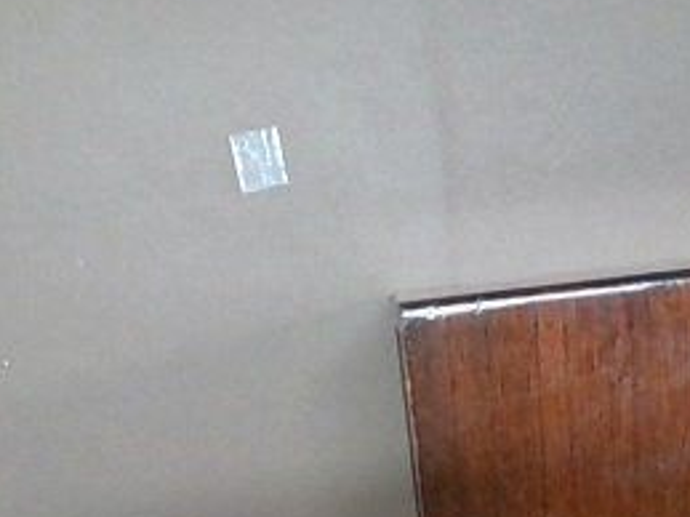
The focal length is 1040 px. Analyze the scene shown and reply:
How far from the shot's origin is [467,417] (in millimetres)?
319

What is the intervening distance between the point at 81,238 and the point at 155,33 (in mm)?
109

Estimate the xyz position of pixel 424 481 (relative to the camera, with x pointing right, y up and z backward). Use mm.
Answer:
(25, -70, -319)

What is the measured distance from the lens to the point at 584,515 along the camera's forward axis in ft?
1.042

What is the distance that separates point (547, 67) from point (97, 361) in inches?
10.76

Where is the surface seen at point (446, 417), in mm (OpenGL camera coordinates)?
(32, -50, -319)

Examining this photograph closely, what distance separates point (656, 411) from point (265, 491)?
0.264 metres

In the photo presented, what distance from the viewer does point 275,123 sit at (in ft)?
1.758

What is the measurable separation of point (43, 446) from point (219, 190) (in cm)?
16.1

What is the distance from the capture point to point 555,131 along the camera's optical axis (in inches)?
20.94

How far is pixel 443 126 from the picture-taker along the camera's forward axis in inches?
21.01

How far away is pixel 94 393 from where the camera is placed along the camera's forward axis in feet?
1.752

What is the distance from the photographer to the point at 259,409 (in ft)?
1.743

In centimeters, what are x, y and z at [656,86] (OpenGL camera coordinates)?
(15.8, 8.6, -53.1)

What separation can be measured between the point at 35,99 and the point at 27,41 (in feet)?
0.095

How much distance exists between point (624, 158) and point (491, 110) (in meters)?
0.072

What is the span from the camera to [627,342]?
319 mm

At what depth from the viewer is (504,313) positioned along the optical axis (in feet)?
1.051
